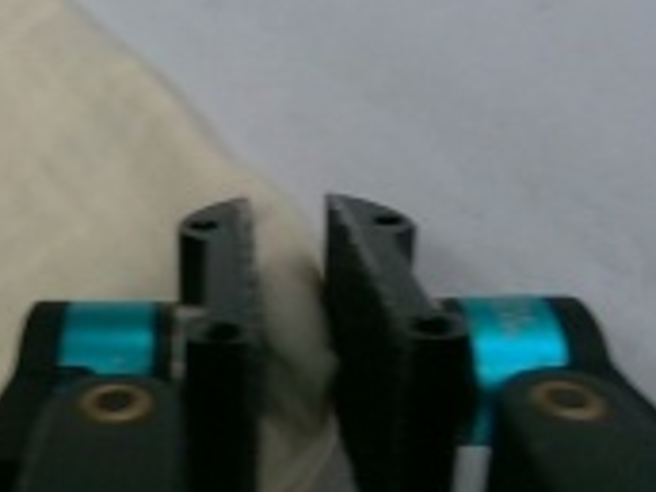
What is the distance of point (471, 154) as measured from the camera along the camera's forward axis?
0.120 metres

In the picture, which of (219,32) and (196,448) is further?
(219,32)

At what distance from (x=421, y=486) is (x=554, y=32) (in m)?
0.075

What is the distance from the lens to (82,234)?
107 millimetres

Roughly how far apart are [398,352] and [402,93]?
0.196 ft

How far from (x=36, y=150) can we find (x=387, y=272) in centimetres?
6.1

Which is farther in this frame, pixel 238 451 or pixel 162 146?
pixel 162 146

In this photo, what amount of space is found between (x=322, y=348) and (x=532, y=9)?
6.4 cm

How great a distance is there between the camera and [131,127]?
0.375 ft

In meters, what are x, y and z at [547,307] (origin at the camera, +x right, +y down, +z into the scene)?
(0.020, 0.006, 0.082)

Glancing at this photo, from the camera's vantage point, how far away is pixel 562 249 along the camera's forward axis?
0.373 ft

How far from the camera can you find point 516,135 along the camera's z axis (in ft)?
0.394

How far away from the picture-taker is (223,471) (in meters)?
0.074

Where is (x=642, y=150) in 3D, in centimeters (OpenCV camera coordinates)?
(4.1, -1.3, 11.8)

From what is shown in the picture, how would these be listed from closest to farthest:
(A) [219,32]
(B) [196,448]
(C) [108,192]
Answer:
(B) [196,448]
(C) [108,192]
(A) [219,32]

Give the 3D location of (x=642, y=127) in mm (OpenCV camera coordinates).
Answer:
(42, -16, 119)

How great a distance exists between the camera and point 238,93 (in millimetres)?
127

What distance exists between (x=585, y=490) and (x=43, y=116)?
9.1 centimetres

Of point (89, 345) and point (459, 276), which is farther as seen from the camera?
point (459, 276)

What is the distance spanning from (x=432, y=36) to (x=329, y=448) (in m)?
0.066

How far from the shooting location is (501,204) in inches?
4.60

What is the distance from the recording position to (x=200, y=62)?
0.425 feet

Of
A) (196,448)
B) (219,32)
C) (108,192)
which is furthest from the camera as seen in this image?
(219,32)
